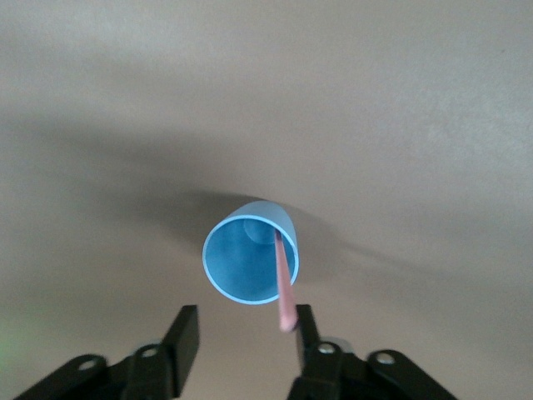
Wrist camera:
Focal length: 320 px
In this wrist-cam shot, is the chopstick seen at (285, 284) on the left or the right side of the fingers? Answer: Right.
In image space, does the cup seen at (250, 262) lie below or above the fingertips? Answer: Above.
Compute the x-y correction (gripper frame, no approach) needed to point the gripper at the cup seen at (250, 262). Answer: 7mm left, then 22mm down.
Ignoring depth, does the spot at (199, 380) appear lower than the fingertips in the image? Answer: Yes.
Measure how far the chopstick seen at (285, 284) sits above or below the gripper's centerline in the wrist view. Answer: 6mm up.
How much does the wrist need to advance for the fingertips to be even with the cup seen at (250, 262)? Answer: About 168mm.
